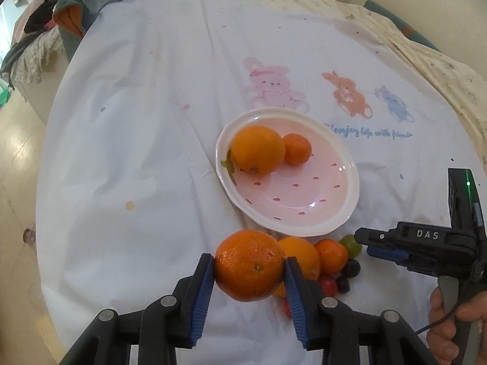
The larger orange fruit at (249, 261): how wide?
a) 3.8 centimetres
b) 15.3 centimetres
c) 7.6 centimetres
a) 3.8 centimetres
